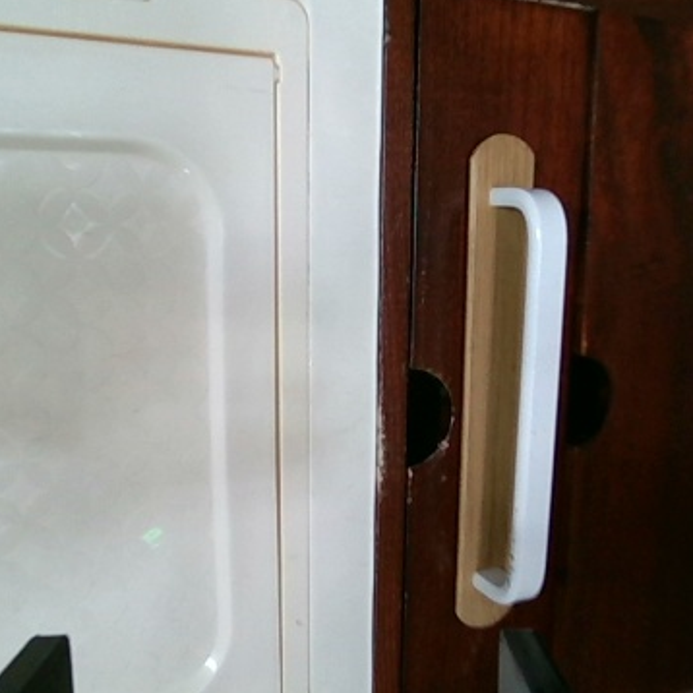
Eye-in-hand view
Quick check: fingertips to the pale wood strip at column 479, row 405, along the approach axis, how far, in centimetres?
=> 14.6 centimetres
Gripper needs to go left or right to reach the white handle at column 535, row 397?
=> Right
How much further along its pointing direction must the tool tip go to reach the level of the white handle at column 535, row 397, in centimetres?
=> 12.0 centimetres
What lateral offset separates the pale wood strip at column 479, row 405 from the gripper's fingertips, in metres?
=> 0.072 metres to the right
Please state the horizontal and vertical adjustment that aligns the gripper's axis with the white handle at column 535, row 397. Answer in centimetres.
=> 8.7 centimetres to the right, then 2.2 centimetres up
